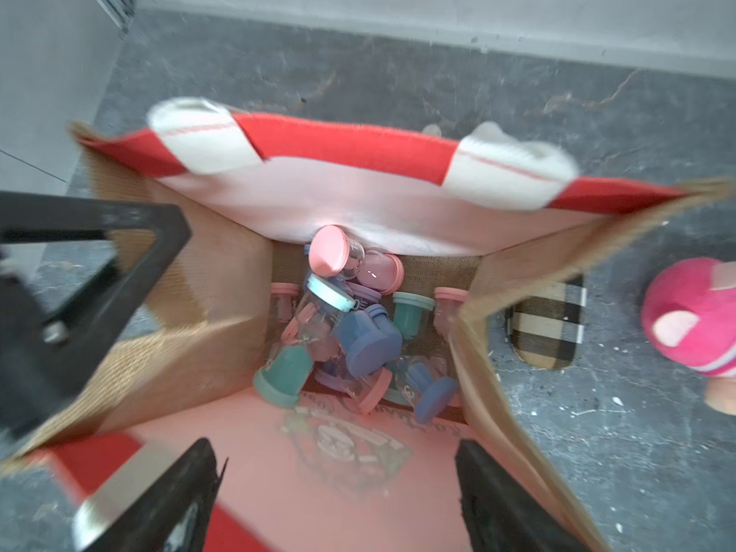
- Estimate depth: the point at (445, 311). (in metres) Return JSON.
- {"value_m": 0.311}
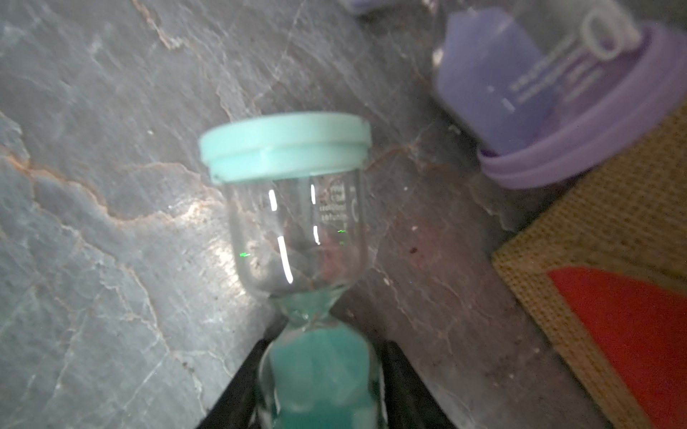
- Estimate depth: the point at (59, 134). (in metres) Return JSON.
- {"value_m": 0.083}
